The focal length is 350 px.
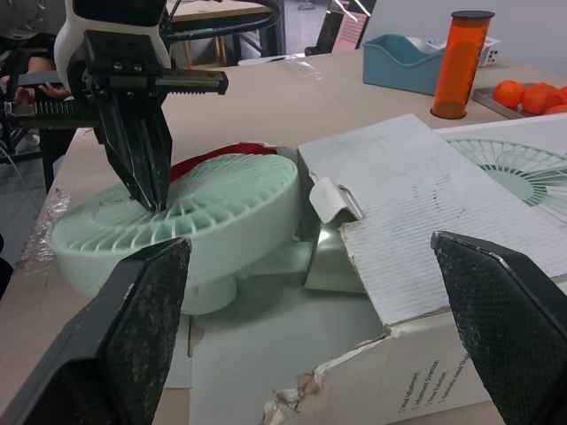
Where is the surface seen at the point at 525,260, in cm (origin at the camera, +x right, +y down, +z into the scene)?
(5.0, 0.9, 7.2)

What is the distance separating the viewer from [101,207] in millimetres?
191

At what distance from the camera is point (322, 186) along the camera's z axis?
0.17m

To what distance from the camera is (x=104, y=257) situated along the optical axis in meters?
0.14

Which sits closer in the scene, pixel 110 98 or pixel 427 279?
pixel 427 279

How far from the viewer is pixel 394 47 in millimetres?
575

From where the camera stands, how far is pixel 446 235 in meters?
0.10

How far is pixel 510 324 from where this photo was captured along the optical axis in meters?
0.07

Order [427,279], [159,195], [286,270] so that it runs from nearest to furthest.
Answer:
[427,279], [159,195], [286,270]

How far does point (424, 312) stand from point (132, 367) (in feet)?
0.31

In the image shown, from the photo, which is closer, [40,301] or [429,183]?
[429,183]

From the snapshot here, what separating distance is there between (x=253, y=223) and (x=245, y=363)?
86mm

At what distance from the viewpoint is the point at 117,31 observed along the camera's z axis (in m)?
0.17

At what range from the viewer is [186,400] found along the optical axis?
7.04 inches

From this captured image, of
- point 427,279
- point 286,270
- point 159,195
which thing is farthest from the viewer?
point 286,270

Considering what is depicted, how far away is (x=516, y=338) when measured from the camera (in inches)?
2.59

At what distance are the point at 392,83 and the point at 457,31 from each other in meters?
0.15

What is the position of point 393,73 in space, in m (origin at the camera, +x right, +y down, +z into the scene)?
(0.174, -0.229, 0.547)

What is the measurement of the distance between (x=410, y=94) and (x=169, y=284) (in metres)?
0.55

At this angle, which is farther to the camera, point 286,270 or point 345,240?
point 286,270

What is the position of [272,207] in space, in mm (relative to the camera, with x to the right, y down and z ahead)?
(-6, -5, 169)

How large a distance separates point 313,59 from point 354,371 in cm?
71.6

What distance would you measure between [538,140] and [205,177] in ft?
0.69
